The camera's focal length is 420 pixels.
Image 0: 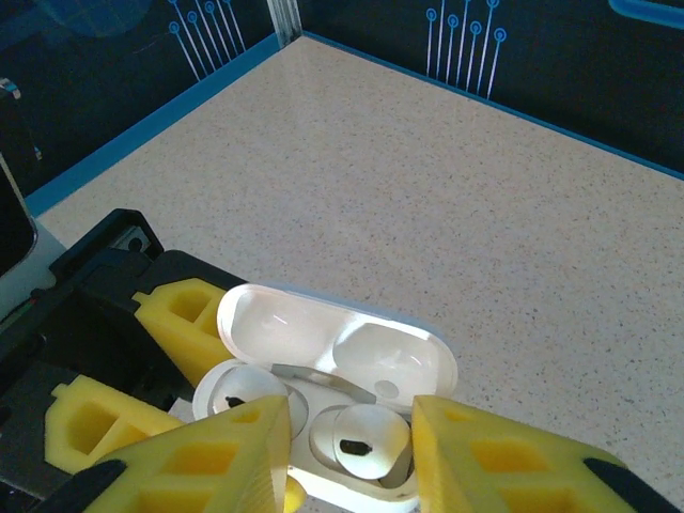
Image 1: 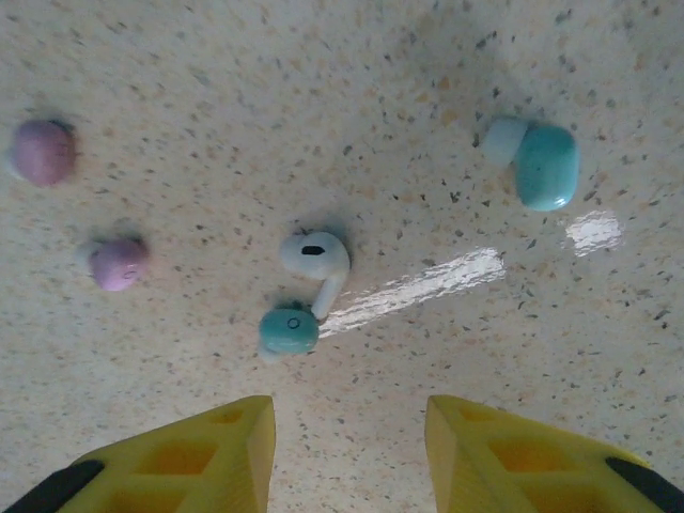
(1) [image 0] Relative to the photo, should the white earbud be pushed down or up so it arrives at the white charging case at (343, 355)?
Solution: up
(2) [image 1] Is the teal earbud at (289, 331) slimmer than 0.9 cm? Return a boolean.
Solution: false
